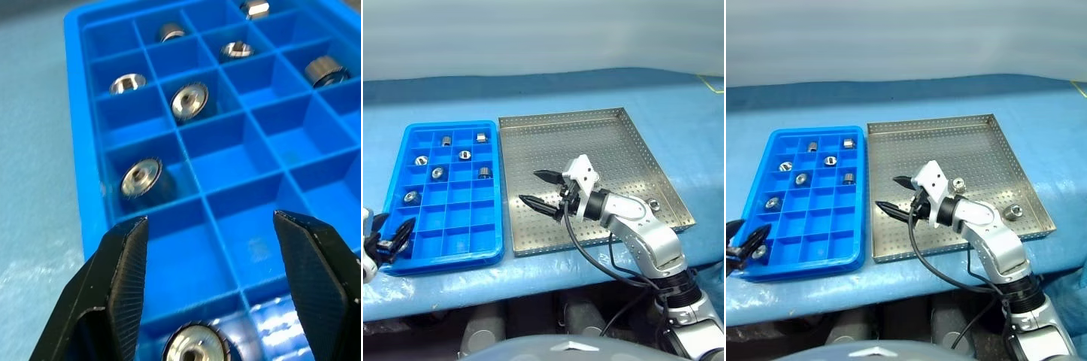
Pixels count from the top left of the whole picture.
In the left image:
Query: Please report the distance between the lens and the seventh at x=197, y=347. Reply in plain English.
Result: That's 13.7 cm.
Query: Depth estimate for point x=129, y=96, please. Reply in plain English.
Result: It's about 23.8 cm away.
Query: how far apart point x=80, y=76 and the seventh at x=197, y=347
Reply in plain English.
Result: roughly 22.0 cm
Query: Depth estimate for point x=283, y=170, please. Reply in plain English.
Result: It's roughly 17.7 cm from the lens.
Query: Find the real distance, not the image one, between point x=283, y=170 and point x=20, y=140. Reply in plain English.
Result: roughly 26.2 cm
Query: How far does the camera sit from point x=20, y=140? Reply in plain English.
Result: 30.4 cm, roughly.
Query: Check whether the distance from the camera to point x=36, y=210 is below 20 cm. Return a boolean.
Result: false
